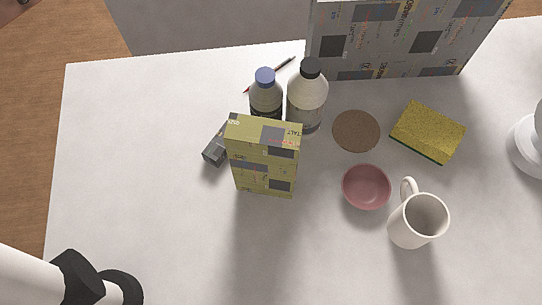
**Question:** How long would a straight line from the box at pixel (400, 30) to the bottle at pixel (265, 94) be? A rough figure will do. Tell me briefly.
**Answer:** Approximately 0.24 metres.

**Question:** Compute the depth of the coaster at pixel (356, 131) in camera coordinates. A rough figure will do. Tell me briefly.
**Answer:** Approximately 0.66 metres.

**Question:** The spot at (326, 19) — depth? A rough figure will do. Tell me briefly.
**Answer:** It's about 0.57 metres away.

**Question:** Compute the norm of the vector from the sponge at pixel (427, 133) to the coaster at pixel (356, 131). A rough figure will do. Tell me briefly.
**Answer:** Looks like 0.12 metres.

**Question:** depth from camera for the bottle at pixel (265, 94)
A rough figure will do. Tell me briefly.
**Answer:** I'd say 0.56 metres.

**Question:** How far does the camera sit from the box at pixel (400, 30)? A rough figure will do. Tell me briefly.
**Answer:** Somewhere near 0.60 metres.

**Question:** Which is closest to the camera between the spot at (270, 103) and the spot at (522, 54)? Tell me briefly.
**Answer:** The closer one is the spot at (270, 103).

**Question:** Please tell me the depth of the sponge at pixel (427, 133) as seen from the camera. A rough figure will do. Tell me briefly.
**Answer:** It's about 0.62 metres away.

